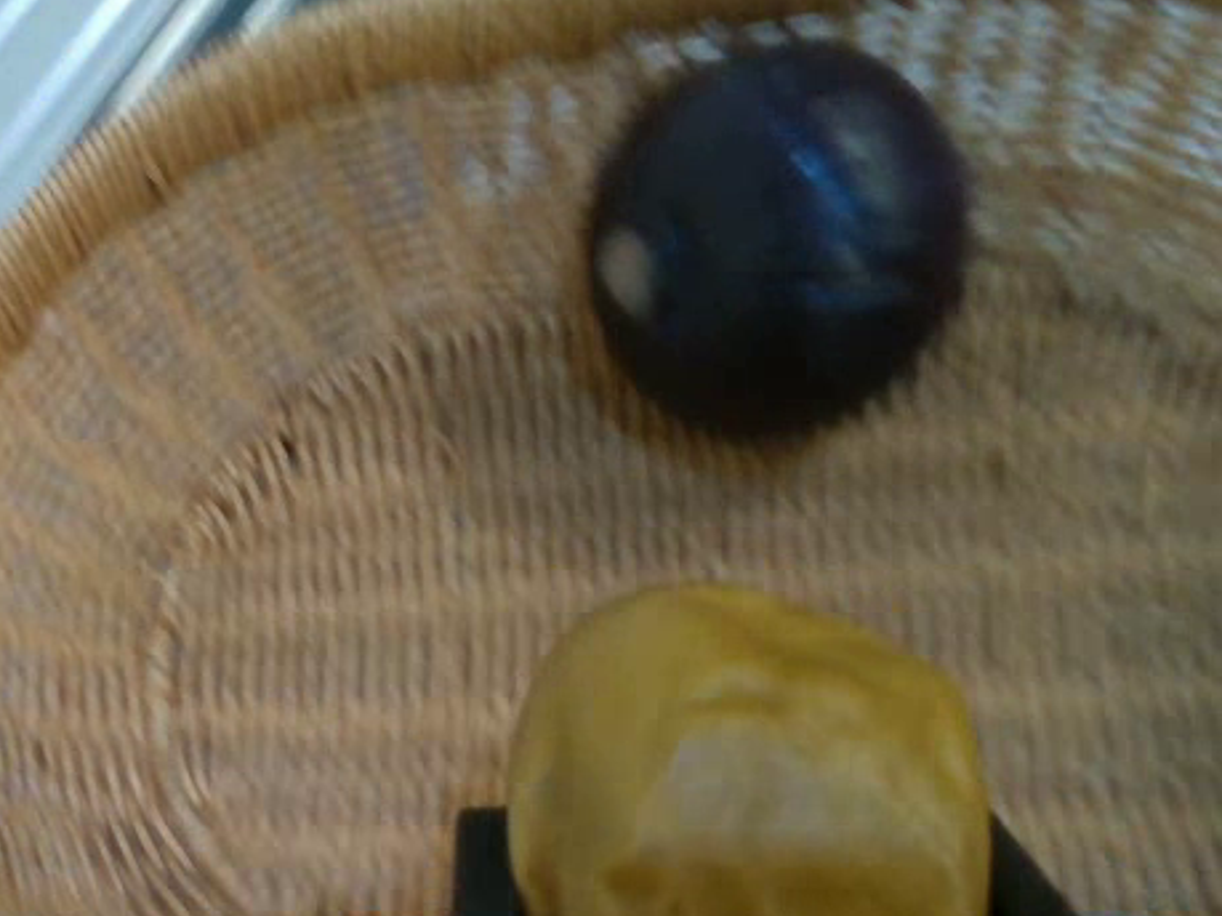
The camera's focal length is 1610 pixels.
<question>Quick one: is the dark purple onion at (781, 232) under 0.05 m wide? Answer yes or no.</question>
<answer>no</answer>
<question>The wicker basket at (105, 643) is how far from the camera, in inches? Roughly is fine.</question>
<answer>15 in</answer>
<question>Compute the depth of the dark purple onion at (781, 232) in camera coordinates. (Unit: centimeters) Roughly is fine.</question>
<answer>32 cm</answer>
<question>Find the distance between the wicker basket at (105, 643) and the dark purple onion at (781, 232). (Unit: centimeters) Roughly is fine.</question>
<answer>18 cm</answer>
